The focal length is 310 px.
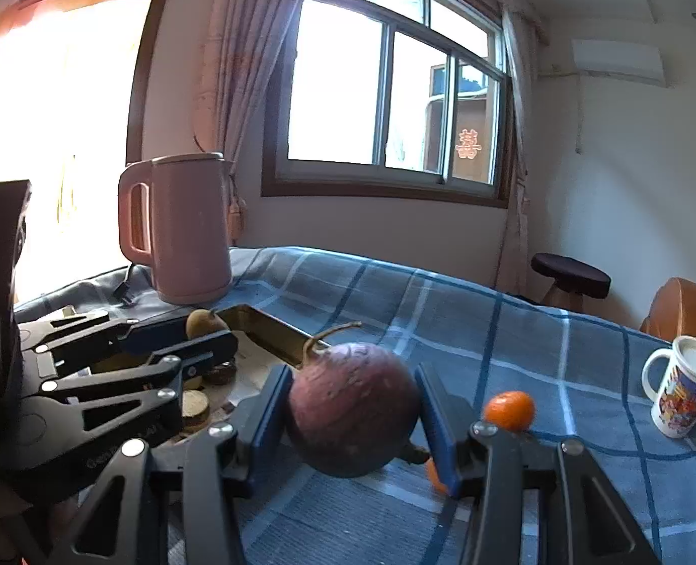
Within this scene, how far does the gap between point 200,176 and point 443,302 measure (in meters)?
0.389

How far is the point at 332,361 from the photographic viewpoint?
0.097 m

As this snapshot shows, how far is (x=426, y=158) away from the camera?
173.5 centimetres

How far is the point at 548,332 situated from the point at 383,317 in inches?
8.90

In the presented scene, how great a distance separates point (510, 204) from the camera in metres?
2.146

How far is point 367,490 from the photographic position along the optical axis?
178mm

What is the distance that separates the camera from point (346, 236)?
57.81 inches

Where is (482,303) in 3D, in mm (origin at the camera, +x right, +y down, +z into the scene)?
(181, 28, 387)

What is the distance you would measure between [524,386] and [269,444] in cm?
31.3

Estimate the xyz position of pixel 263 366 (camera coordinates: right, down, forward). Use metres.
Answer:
(-0.089, 0.088, 0.307)

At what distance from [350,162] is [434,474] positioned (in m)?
1.467

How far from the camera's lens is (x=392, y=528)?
14.9 centimetres

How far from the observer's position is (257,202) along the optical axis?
3.870 ft

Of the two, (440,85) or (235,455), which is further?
(440,85)

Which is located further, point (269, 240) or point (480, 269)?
point (480, 269)

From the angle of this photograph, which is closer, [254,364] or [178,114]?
[254,364]

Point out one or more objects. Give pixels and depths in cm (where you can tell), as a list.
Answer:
- large purple-red round fruit (354, 415): 8.6 cm
- printed white mug (682, 388)
- tin (269, 332): 33.0 cm

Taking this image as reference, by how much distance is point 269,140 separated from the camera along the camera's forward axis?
1113 millimetres
